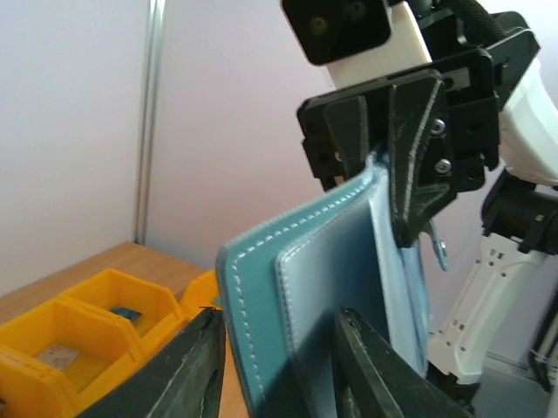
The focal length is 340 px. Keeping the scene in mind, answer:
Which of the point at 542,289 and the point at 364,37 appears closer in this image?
the point at 364,37

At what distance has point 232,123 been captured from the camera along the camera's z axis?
820 millimetres

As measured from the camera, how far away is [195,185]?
891mm

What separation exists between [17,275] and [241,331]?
797 mm

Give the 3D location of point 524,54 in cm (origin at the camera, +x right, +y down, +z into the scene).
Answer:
(17.9, -11.0, 24.4)

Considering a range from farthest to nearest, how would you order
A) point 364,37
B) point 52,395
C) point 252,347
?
point 52,395 > point 364,37 > point 252,347

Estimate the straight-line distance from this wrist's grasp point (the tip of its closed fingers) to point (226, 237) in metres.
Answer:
0.813

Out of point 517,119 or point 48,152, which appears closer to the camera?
point 517,119

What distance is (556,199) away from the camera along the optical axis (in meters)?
0.395

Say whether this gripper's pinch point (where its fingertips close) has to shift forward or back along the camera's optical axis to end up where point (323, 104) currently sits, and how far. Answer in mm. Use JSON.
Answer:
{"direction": "forward", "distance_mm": 86}

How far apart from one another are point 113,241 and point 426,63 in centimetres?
91.3

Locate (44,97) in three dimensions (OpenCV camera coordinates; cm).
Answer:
(-42.9, -20.3, 62.6)

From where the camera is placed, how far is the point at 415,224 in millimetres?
131

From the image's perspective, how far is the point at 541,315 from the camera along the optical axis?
0.691 meters

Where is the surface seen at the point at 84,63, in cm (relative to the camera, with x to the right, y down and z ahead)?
(-38.7, -28.9, 68.1)

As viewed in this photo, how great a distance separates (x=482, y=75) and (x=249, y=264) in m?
0.159

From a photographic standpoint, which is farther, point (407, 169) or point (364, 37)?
point (364, 37)

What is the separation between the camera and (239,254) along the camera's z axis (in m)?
0.070

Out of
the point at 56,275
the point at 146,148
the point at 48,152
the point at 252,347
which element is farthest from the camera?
the point at 146,148

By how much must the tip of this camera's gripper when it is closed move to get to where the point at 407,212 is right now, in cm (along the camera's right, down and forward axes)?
(4.7, -3.2, 2.9)

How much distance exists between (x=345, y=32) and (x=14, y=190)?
693 mm

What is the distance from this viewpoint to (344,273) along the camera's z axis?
0.093 metres

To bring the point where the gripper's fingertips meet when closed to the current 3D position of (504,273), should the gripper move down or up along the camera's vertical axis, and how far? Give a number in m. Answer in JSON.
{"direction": "down", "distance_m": 0.050}

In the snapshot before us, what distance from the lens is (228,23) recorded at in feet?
2.515

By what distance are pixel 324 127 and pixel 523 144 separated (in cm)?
25.6

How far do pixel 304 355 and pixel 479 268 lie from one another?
0.444m

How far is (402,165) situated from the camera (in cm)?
13.5
